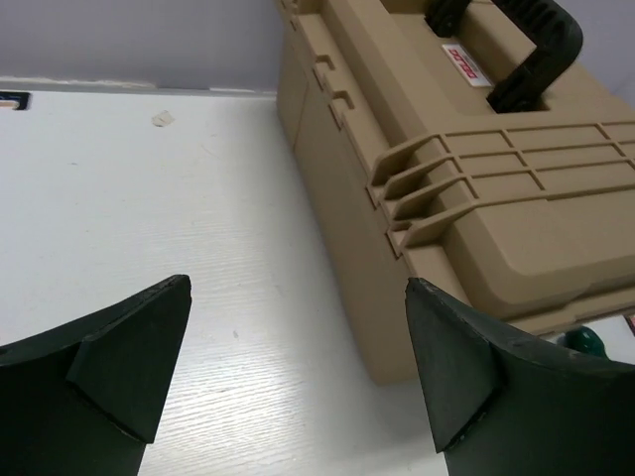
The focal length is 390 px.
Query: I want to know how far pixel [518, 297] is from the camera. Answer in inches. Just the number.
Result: 7.8
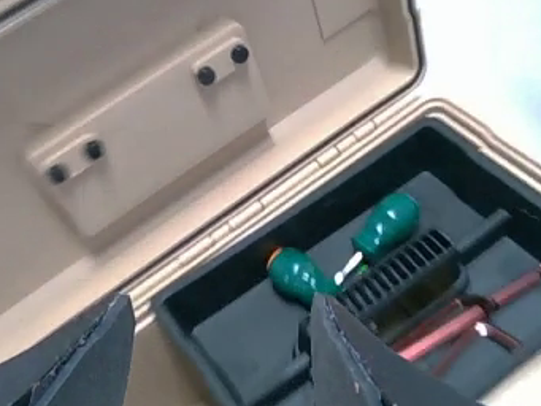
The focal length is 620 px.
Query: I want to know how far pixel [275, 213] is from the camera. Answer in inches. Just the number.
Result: 19.5
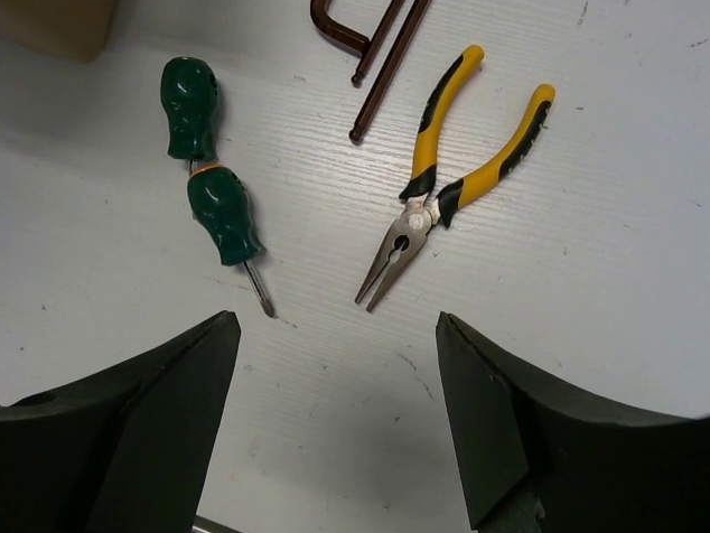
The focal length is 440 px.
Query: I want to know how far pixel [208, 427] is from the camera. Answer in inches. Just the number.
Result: 4.7
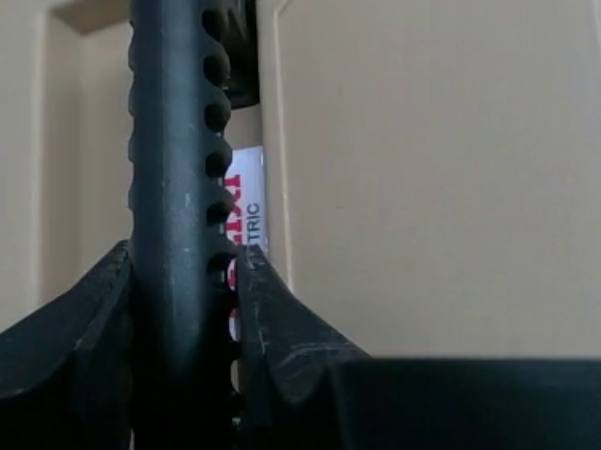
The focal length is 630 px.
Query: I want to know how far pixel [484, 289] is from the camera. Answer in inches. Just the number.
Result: 6.2
